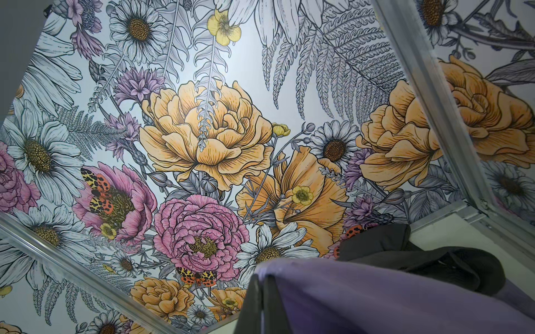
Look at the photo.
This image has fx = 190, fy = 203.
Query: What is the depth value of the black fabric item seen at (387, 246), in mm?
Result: 486mm.
